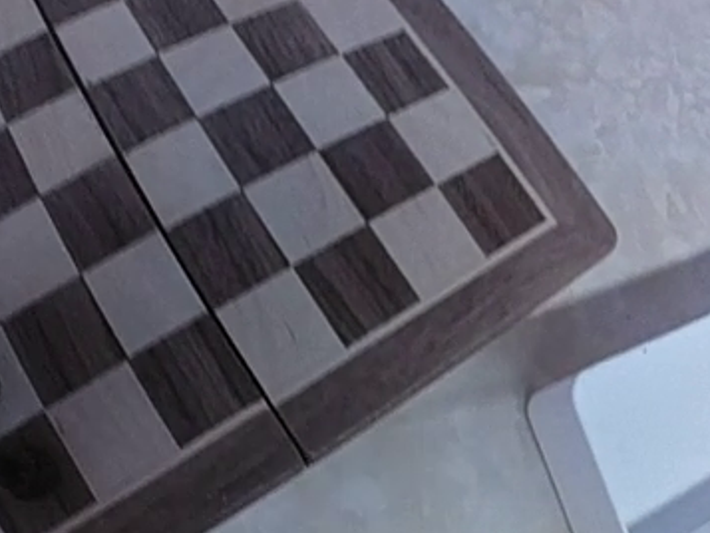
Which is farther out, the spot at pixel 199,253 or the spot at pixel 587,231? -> spot at pixel 587,231
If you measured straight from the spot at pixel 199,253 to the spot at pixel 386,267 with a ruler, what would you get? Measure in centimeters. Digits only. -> 6.0
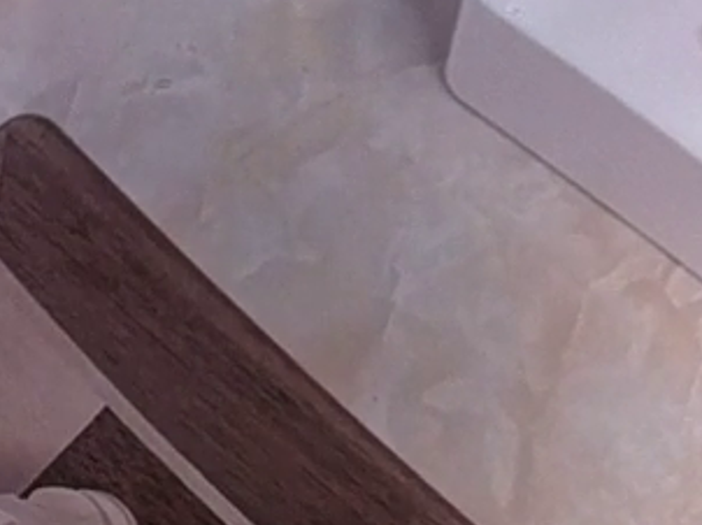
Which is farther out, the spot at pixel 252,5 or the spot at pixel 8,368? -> spot at pixel 252,5
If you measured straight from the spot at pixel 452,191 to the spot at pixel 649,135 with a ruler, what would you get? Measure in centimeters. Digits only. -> 4.5
